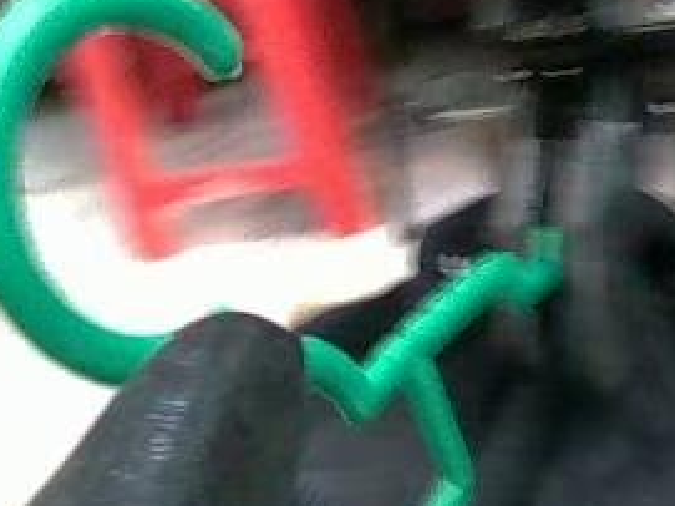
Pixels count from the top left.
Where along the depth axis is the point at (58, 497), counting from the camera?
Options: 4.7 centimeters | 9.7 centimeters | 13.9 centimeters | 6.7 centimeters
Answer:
6.7 centimeters
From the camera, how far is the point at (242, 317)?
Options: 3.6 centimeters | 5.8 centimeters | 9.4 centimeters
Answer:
9.4 centimeters
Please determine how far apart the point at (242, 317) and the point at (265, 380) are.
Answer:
0.8 centimeters
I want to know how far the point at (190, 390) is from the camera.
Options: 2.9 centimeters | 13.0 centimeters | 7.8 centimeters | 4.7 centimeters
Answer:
7.8 centimeters
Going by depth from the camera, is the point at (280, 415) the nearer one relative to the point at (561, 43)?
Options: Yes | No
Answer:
Yes
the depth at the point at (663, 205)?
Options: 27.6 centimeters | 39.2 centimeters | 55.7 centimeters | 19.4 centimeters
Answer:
27.6 centimeters
